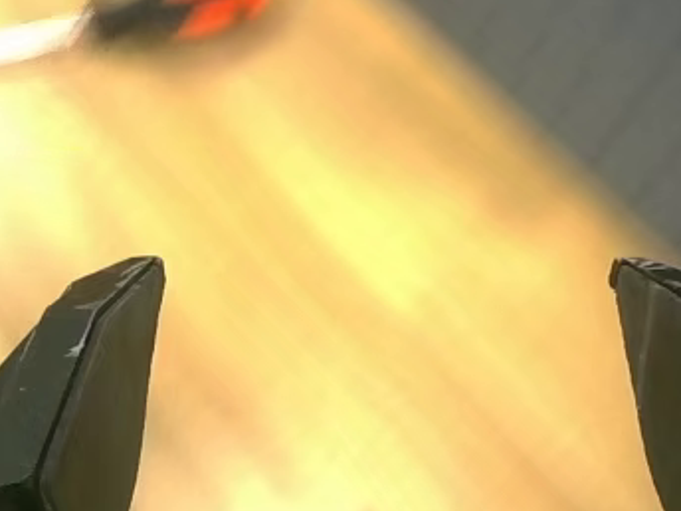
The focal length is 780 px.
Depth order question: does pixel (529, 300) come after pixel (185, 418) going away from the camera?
Yes
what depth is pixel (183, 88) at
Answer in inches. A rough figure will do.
13 inches
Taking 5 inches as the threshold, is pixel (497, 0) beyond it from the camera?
Yes
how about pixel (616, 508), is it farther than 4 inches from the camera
Yes
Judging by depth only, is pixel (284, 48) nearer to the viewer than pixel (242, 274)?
No
